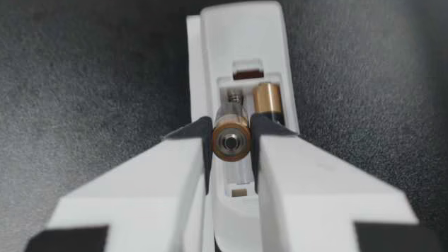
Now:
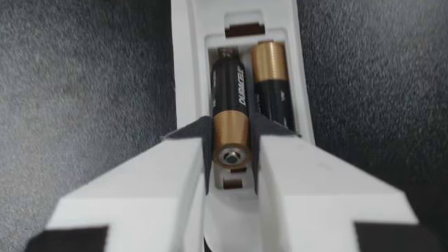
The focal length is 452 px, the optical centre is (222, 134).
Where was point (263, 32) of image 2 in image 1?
[262, 76]
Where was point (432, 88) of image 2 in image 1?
[400, 122]
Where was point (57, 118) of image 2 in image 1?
[95, 147]
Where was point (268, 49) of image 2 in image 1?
[266, 88]
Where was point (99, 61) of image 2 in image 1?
[130, 102]
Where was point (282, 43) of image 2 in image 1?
[278, 85]
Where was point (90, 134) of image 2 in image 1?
[122, 159]
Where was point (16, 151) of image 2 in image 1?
[61, 173]
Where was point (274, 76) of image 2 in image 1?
[272, 108]
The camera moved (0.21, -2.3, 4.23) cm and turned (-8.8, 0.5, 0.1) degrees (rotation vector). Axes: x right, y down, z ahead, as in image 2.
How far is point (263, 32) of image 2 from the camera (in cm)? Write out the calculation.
In image 1: (262, 76)
Lens distortion: small
Without the rotation = (262, 76) rotated by (8.8, -0.5, -0.1) degrees = (259, 3)
Disparity in y = 3 - 32 = -29 px
Pixels from centre = 3 - 134 = -131 px
Depth = (focal length * move down - pixels from centre * move ahead) / disparity = (452 * (-2.3) - (-131) * 4.23) / (-29) = (-1039.6 - (-554.13)) / (-29) = -485.47 / (-29) = 16.7 cm
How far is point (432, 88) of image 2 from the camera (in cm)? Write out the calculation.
In image 1: (400, 122)
Lens distortion: small
Without the rotation = (400, 122) rotated by (8.8, -0.5, -0.1) degrees = (398, 52)
Disparity in y = 52 - 88 = -36 px
Pixels from centre = 52 - 134 = -82 px
Depth = (focal length * move down - pixels from centre * move ahead) / disparity = (452 * (-2.3) - (-82) * 4.23) / (-36) = (-1039.6 - (-346.86)) / (-36) = -692.74 / (-36) = 19.2 cm
